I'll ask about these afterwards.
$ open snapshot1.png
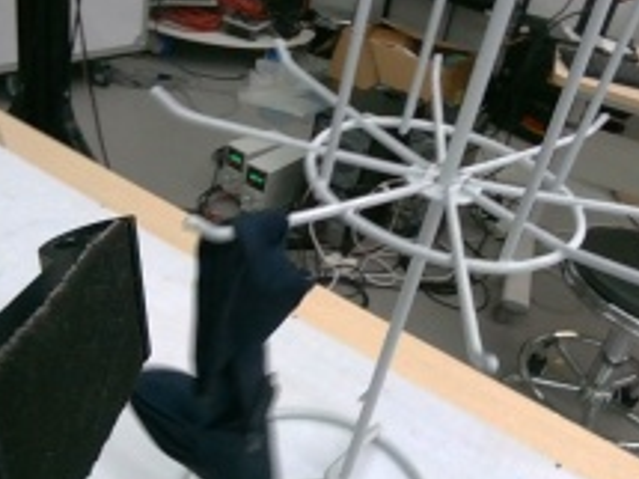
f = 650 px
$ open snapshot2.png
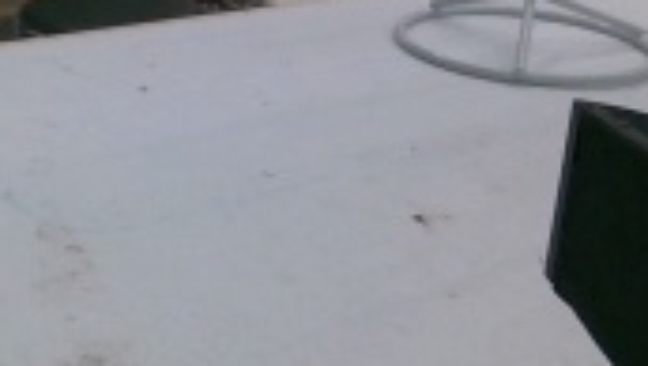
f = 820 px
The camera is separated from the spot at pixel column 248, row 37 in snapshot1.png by 2.8 m.
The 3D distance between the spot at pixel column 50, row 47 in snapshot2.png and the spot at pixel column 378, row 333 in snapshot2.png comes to 0.3 m.
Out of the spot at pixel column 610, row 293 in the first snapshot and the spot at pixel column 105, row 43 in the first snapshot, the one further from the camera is the spot at pixel column 105, row 43 in the first snapshot.
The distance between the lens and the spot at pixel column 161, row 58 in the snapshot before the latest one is 2.8 m.
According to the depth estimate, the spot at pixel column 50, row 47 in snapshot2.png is 0.5 m from the camera.
